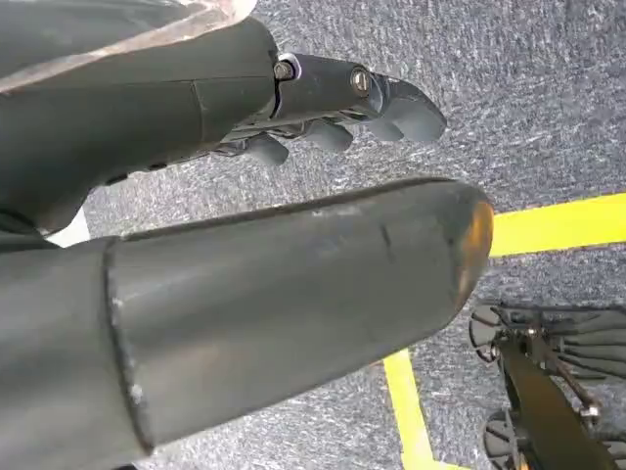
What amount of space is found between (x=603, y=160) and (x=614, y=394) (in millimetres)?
315

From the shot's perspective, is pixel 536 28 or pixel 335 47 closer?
pixel 536 28

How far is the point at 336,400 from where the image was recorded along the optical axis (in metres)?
0.895

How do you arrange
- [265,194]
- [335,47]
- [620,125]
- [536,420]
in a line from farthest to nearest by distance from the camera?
[265,194] → [335,47] → [620,125] → [536,420]

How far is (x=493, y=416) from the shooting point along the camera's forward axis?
66.6 centimetres

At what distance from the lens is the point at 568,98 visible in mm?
510

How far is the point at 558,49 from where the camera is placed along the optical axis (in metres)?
0.507

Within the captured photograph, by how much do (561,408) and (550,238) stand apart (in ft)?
0.848

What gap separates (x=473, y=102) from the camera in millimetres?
584

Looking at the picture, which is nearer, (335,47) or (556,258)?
(556,258)

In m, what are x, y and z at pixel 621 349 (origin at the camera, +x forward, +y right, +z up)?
(0.510, 0.397, -0.147)

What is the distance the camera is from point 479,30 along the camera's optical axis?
56.1cm

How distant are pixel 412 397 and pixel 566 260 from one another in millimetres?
382

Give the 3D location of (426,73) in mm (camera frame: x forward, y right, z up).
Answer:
(618, 170, 239)

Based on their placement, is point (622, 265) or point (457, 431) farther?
point (457, 431)

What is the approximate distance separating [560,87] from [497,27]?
4.60 inches

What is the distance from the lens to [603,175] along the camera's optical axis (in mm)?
502

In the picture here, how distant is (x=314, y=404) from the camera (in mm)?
940

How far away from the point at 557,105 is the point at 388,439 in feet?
2.208

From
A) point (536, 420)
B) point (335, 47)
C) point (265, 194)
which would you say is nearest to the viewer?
point (536, 420)

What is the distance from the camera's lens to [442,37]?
1.945 ft

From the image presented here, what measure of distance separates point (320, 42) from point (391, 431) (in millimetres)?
736

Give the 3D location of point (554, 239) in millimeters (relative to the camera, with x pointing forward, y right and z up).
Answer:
(550, 328, -6)
